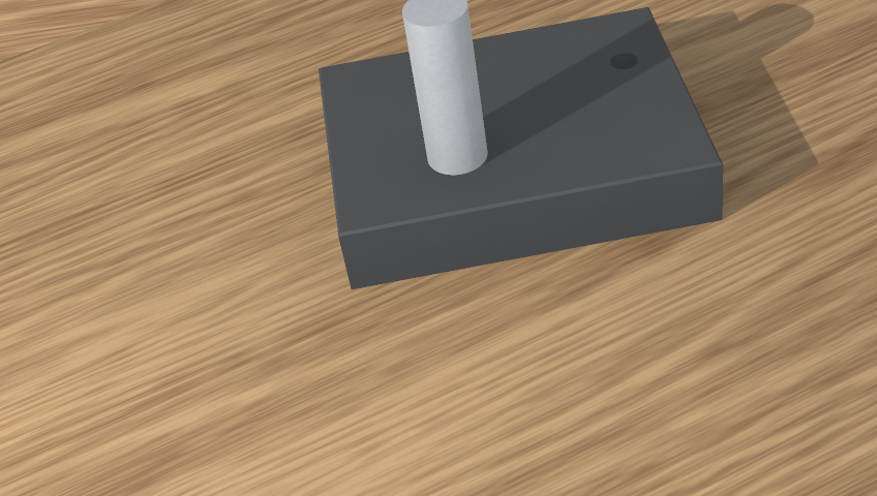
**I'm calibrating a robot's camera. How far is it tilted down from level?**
approx. 42°

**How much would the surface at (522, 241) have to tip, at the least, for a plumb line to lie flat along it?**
approx. 0°

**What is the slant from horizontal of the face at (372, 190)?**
approx. 0°

